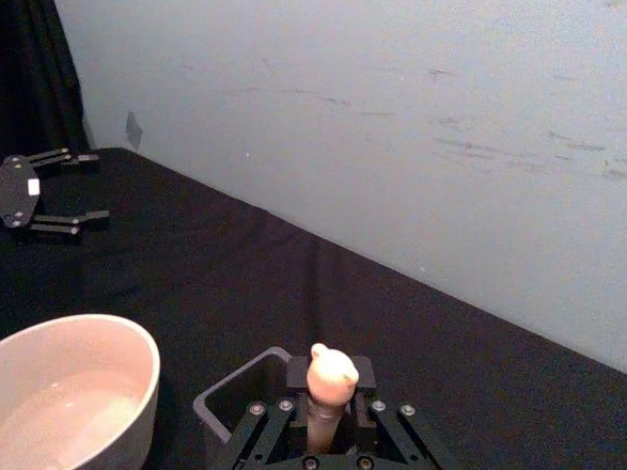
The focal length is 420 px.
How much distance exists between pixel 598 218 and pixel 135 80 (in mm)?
708

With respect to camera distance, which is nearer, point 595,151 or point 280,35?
point 595,151

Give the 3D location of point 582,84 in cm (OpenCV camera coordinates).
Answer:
(19.7, -11.0, 30.8)

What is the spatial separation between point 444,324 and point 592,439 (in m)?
0.142

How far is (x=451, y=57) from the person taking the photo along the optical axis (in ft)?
1.185

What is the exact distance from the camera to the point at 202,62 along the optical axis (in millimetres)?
583

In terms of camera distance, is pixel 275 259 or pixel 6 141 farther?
pixel 6 141

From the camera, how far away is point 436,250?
0.447 meters

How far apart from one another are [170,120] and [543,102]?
1.842 feet

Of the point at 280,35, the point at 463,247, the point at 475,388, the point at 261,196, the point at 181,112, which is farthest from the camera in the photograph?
the point at 181,112

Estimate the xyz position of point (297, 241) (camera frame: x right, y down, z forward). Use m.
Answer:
(-0.020, 0.009, 0.530)

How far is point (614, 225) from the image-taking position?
1.079ft

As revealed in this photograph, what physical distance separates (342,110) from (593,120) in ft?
0.772

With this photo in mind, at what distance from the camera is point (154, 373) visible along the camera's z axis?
0.263 m

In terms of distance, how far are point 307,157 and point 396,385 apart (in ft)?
0.955

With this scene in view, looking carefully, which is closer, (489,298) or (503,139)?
(503,139)

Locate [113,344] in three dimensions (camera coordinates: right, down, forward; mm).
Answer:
(-148, 81, 307)

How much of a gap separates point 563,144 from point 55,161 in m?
0.441

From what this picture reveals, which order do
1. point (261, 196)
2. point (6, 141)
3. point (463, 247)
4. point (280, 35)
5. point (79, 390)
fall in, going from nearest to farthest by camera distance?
point (79, 390) → point (463, 247) → point (280, 35) → point (261, 196) → point (6, 141)

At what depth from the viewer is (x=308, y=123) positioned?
19.65 inches

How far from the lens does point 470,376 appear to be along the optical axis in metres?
0.353

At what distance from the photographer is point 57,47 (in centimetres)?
82.4

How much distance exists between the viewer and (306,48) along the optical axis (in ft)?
1.504
